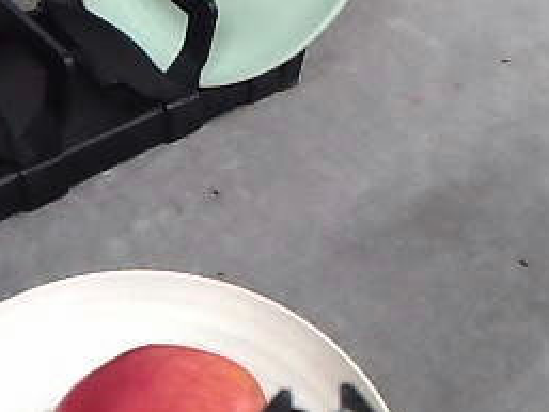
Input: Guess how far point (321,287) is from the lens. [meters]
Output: About 0.478 m
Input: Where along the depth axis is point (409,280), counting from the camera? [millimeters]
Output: About 491 mm
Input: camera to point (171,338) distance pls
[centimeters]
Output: About 42.4 cm
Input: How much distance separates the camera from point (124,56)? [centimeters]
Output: About 53.8 cm
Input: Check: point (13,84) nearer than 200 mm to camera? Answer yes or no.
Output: No
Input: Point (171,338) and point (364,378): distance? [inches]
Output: About 3.3 in
